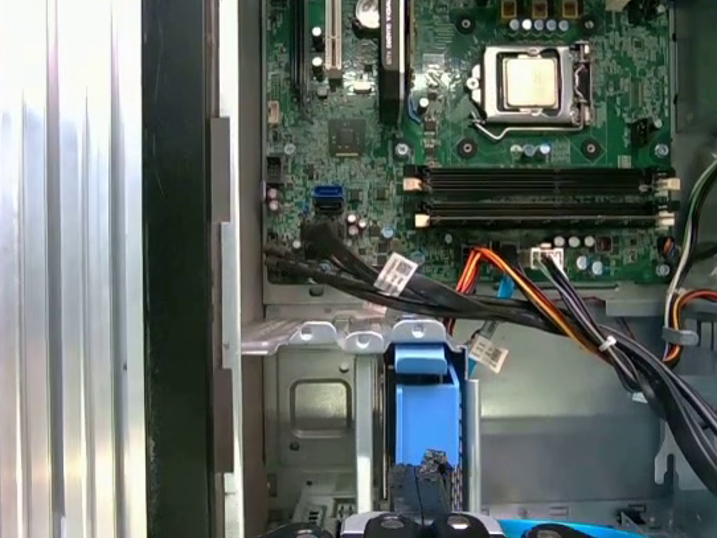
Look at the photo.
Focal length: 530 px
### Depth reading at point column 561, row 150? Reply in plain English.
The camera is 309 mm from point column 561, row 150.

### i need the depth for point column 12, row 267
Reply in plain English.
Approximately 332 mm.

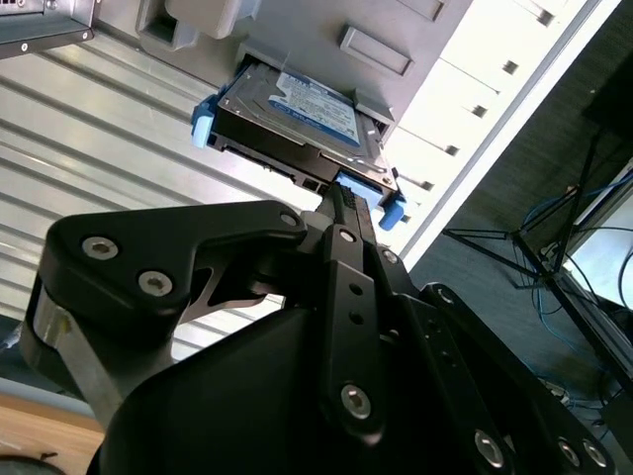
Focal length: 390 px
### Depth reading at point column 96, row 237? Reply in plain English.
The camera is 76 mm from point column 96, row 237.

### i need the depth for point column 47, row 422
Reply in plain English.
Approximately 813 mm.

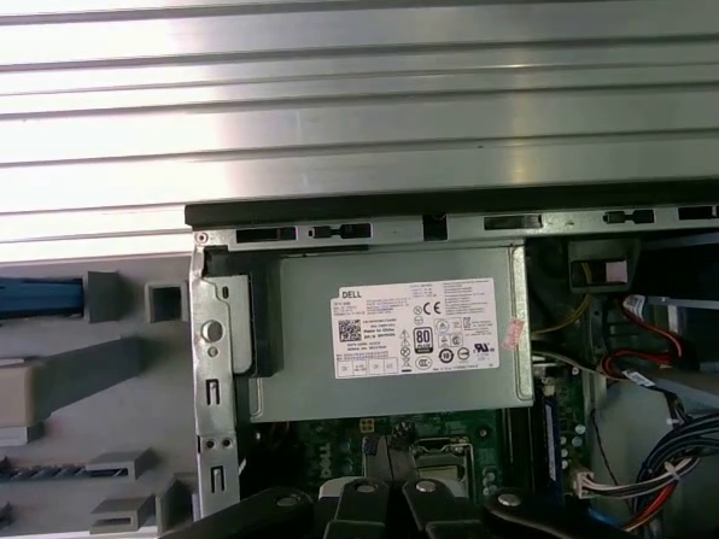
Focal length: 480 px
### Depth reading at point column 274, row 513? Reply in plain English.
The camera is 100 mm from point column 274, row 513.

### i need the depth for point column 169, row 322
Reply in plain English.
Approximately 371 mm.

